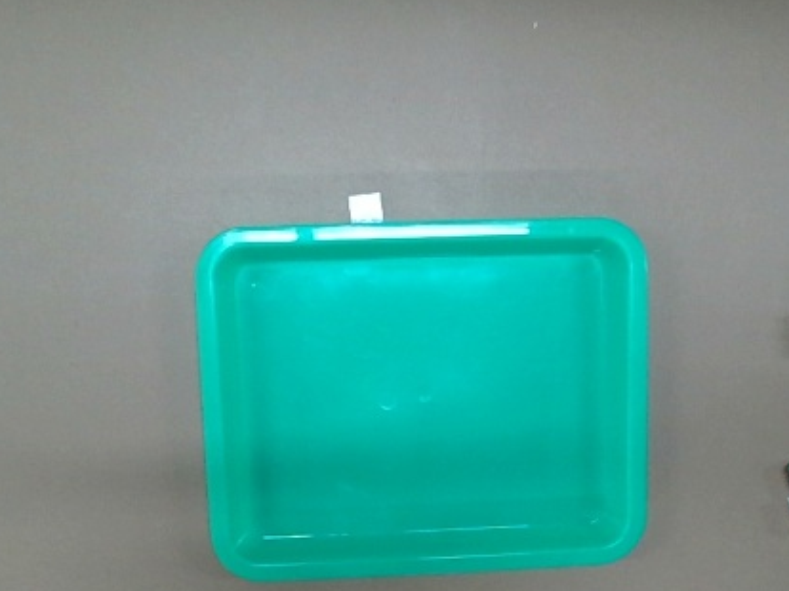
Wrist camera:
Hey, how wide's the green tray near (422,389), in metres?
0.329 m
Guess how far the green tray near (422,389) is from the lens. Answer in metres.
0.577 m
